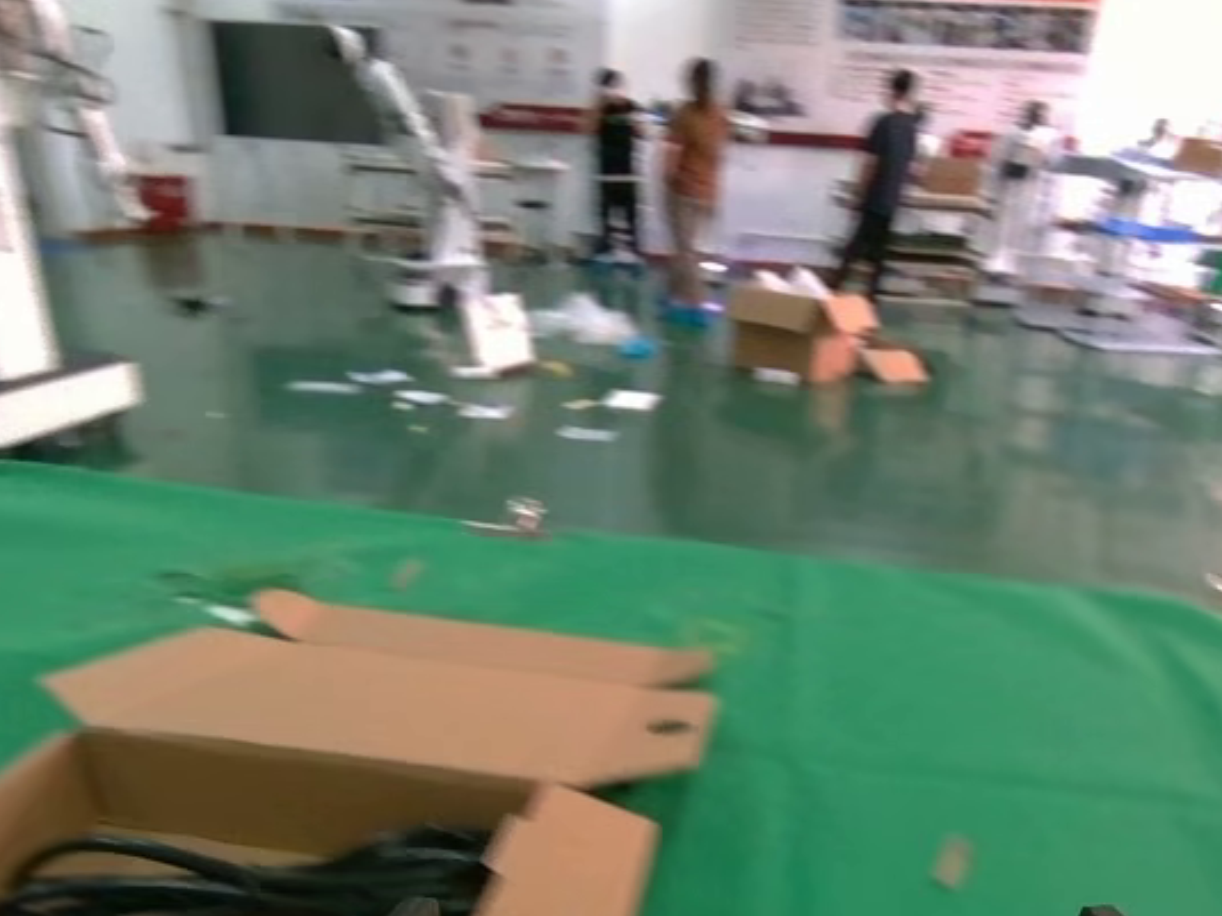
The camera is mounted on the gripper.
Ignore everything else; how wide is the box at (793, 332)? -> Measured across, the box at (793, 332) comes to 0.35 m.
The box at (793, 332) — how long is it? -> The true length of the box at (793, 332), not its pixel size, is 0.57 m.
